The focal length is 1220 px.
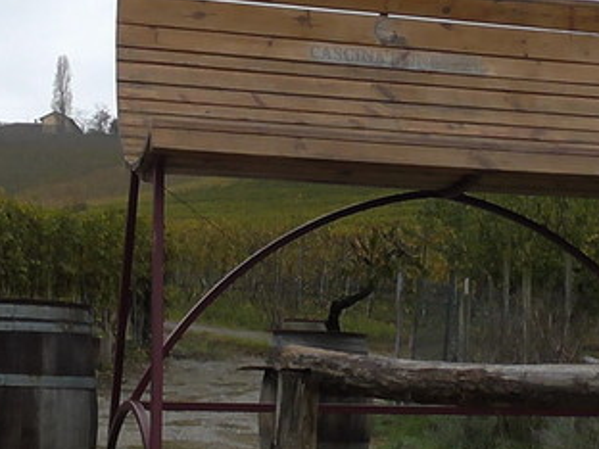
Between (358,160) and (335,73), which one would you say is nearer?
(358,160)

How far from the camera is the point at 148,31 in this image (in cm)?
614

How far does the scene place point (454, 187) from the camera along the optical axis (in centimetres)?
594

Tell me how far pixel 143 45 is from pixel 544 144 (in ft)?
6.74

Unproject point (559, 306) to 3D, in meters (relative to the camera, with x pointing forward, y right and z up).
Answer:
(15.50, 3.28, -1.03)

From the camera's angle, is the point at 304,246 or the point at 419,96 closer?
the point at 419,96

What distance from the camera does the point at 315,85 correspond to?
620cm

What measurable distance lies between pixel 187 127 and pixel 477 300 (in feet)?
34.2

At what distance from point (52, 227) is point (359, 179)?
42.7 feet

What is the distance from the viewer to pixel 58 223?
18.4 meters

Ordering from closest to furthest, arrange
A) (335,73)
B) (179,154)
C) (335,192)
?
(179,154) → (335,73) → (335,192)

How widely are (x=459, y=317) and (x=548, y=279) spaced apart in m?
3.91

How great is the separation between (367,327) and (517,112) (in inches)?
744

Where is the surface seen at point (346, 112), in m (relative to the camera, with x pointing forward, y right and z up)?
(6.10, 0.24, 0.56)

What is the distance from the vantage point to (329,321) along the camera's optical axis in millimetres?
7386

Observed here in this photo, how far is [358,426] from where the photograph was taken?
750 centimetres

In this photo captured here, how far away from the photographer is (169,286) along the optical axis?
2872 centimetres

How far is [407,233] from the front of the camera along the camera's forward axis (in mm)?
22055

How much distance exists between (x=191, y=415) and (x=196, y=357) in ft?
26.4

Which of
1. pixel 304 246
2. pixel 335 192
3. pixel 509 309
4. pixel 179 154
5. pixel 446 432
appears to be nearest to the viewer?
pixel 179 154

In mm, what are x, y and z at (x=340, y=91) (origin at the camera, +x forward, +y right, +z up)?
(6217, 210, 682)

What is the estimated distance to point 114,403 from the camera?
630 cm

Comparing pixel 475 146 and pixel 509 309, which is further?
pixel 509 309
